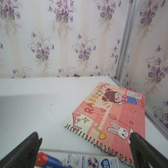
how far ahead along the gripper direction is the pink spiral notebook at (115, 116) about 0.15 metres
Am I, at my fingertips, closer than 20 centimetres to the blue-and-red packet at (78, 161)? yes
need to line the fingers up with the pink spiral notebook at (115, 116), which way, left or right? right
